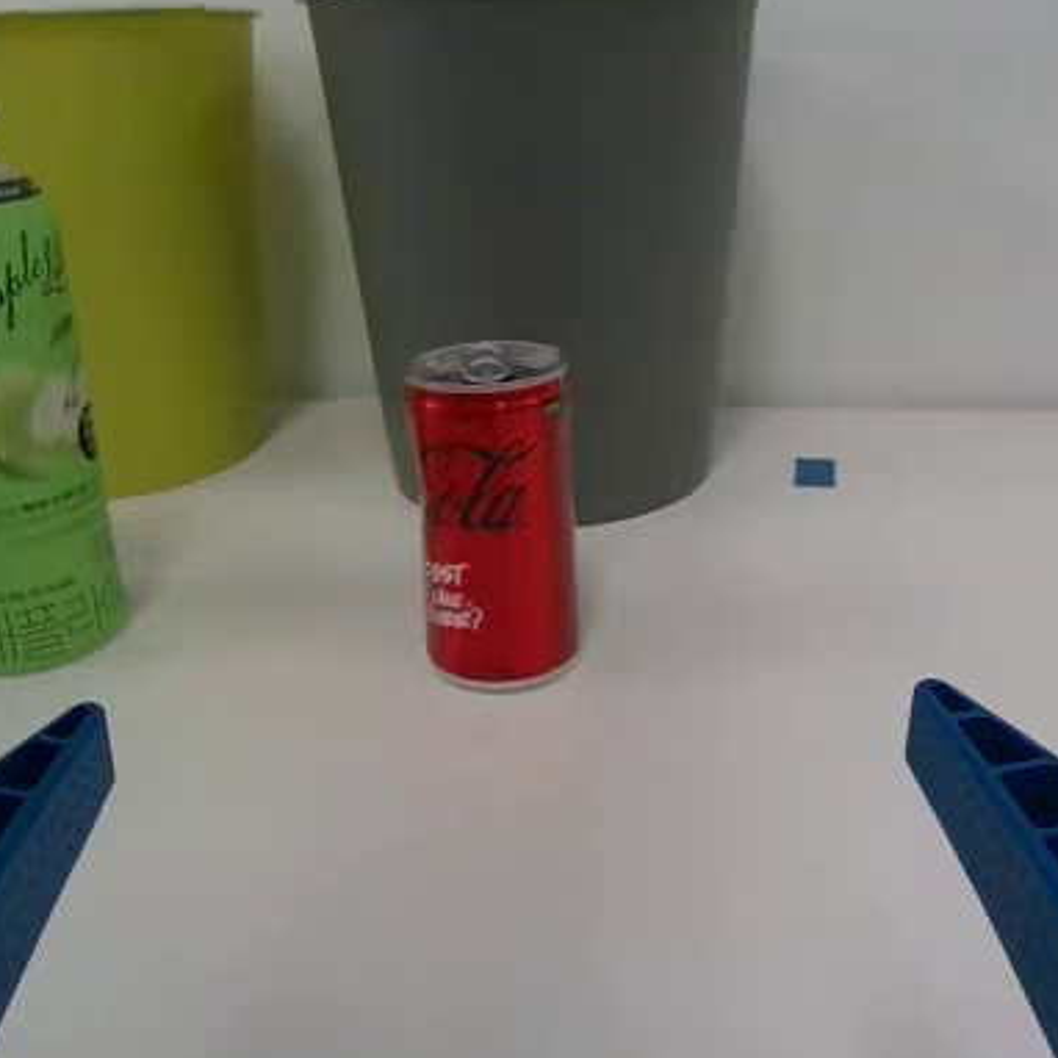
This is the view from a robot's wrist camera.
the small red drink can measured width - 4.8 centimetres
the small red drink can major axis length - 11.2 centimetres
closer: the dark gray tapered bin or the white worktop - The white worktop
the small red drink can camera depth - 33.3 centimetres
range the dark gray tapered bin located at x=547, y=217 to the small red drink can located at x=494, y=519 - 14.7 centimetres
